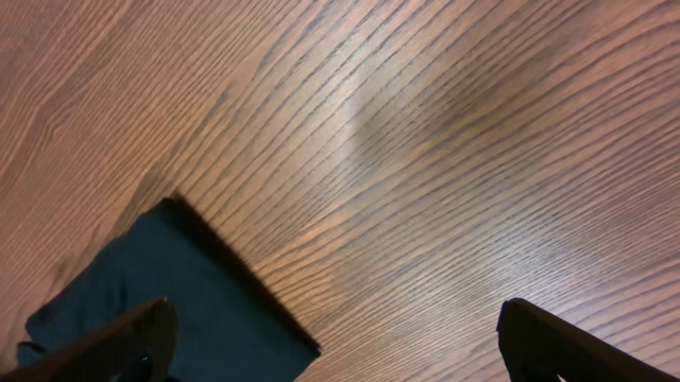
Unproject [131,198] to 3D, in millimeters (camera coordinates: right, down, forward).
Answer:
(-186, 8, 310)

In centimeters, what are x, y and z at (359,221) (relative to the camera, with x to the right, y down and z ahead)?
(1.8, 2.5, 27.0)

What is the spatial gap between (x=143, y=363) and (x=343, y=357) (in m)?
0.267

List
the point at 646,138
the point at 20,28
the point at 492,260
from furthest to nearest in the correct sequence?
the point at 20,28 → the point at 492,260 → the point at 646,138

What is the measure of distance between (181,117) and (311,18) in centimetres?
12.9

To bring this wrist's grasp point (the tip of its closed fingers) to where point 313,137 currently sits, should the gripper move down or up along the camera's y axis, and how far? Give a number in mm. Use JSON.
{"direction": "up", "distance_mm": 74}

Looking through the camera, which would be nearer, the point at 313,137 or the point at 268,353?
the point at 313,137

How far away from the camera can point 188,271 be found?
11.73 inches

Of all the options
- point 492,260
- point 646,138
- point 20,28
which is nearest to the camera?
point 646,138

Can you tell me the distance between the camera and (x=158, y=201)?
305 mm

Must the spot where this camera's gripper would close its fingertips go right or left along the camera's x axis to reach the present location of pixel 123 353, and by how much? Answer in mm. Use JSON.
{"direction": "left", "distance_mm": 45}

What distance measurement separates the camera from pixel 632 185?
222mm

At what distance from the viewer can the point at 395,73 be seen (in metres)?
0.230

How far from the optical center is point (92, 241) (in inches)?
13.25

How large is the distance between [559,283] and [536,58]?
0.162m

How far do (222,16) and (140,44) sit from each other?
0.239ft

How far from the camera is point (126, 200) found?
1.021 ft

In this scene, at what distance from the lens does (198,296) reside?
0.304 meters

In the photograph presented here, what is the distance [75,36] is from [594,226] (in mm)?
414

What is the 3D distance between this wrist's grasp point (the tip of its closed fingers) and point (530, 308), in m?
0.049

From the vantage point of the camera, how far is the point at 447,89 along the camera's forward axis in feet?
0.743

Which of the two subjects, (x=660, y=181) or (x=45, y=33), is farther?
(x=45, y=33)

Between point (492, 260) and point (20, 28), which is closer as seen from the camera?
point (492, 260)

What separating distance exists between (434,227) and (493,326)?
0.098 meters

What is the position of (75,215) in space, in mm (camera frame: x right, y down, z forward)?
(-253, 25, 331)

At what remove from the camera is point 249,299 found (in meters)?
0.304

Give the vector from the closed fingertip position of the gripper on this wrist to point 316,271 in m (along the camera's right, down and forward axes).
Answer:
(-0.017, 0.034, 0.199)
